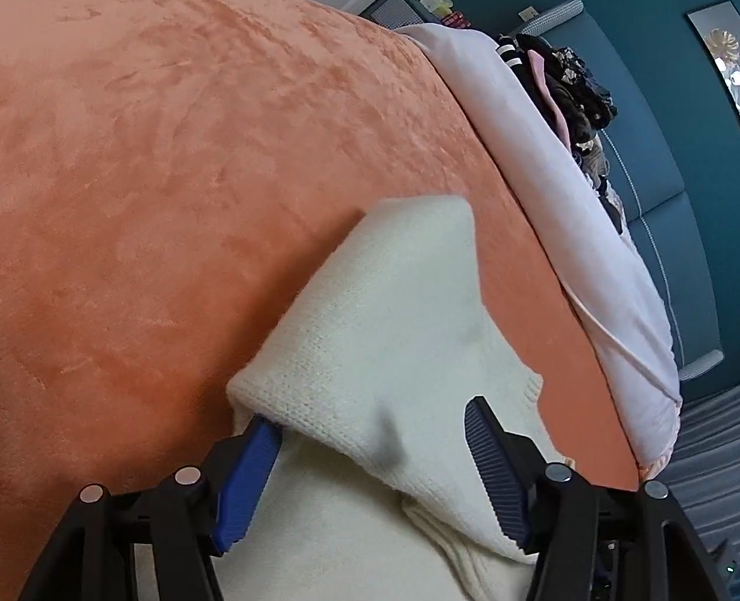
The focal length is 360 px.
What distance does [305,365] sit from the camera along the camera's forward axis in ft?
0.391

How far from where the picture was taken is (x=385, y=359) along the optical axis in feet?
0.496

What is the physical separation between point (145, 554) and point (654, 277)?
187.9cm

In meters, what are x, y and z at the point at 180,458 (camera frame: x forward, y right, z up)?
(0.100, -0.064, -0.052)

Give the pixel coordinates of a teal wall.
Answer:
(665, 77)

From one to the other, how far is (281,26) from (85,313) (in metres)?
0.289

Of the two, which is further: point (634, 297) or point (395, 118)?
point (634, 297)

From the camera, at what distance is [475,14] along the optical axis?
1251 mm

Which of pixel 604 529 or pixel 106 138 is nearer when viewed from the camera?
pixel 604 529

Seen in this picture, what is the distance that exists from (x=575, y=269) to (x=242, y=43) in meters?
0.727

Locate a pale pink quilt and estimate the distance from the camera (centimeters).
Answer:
[566,205], 62.3 centimeters

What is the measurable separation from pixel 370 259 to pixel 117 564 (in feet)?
0.483

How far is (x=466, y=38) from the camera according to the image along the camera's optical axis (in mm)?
601

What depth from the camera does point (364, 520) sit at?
14.0cm

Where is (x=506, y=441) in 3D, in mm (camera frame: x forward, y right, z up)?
(89, 38, -39)

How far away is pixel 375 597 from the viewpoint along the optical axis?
0.412 feet

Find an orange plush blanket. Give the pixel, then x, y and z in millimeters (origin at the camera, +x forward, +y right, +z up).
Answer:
[141, 164], at (121, -96, 58)

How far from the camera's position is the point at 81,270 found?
93mm

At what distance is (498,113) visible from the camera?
23.25 inches

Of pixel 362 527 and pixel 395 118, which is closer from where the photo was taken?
pixel 362 527
